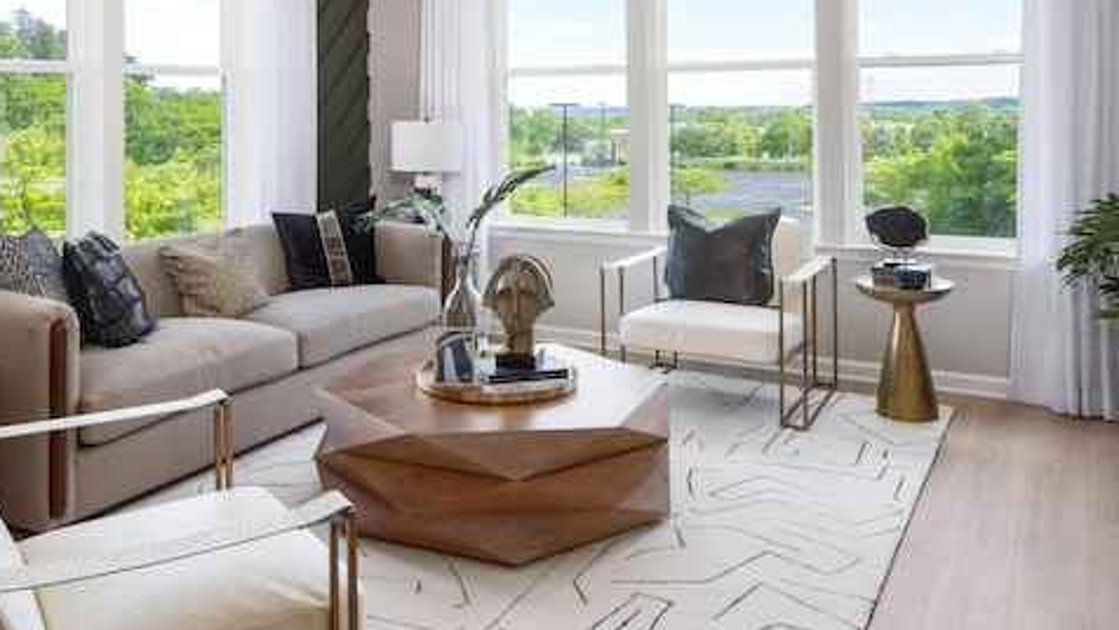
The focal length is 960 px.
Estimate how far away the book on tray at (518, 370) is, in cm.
315.2
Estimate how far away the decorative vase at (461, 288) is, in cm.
328.3
